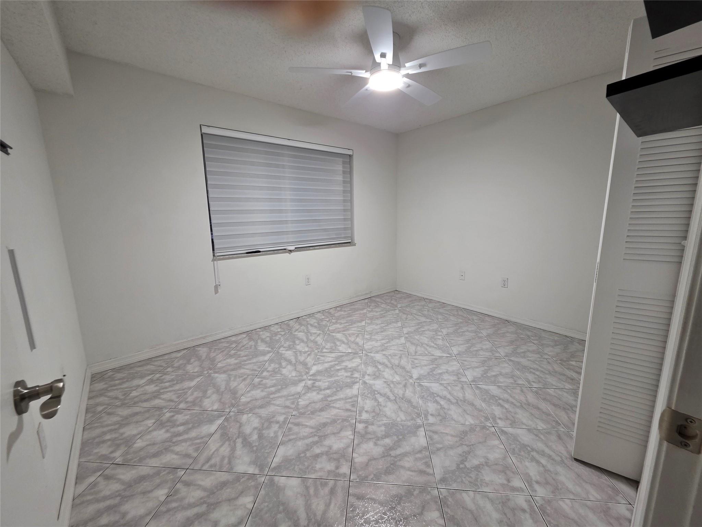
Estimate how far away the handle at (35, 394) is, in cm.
49.4
